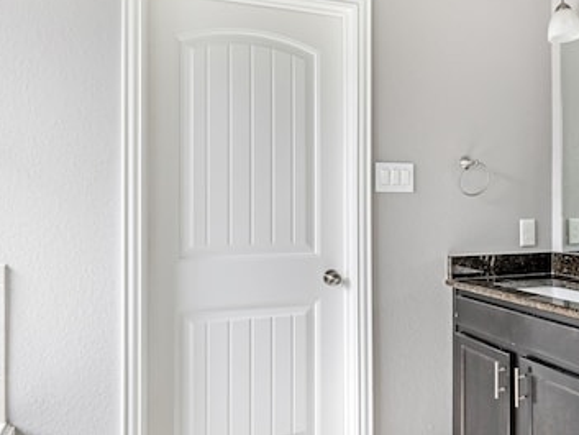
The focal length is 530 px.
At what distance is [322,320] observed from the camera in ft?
6.99

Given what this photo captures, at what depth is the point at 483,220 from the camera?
227 cm

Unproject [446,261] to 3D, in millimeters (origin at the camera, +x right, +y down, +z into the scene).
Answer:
(683, 189, 2233)

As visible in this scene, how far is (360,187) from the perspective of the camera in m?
2.07

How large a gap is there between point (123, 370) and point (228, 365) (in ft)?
1.25

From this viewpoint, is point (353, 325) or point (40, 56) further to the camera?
point (353, 325)

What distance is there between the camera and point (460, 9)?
2.21m

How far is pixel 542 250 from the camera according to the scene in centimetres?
237

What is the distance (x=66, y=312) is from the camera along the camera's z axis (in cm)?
182

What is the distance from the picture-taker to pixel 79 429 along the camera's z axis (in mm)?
1841

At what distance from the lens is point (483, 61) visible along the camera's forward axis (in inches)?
88.5

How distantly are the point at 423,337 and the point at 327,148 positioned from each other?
896mm

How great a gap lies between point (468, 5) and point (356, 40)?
58cm

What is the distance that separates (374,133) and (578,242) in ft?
3.49

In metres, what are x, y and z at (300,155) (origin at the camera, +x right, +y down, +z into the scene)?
(0.05, -0.25, 2.08)

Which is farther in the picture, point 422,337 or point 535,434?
point 422,337

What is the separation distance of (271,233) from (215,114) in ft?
1.65

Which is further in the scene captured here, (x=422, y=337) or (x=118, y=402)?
(x=422, y=337)

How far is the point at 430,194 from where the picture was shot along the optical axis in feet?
7.19

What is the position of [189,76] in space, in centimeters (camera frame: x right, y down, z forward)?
(-36, -52, 196)

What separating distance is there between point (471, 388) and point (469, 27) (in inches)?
60.3
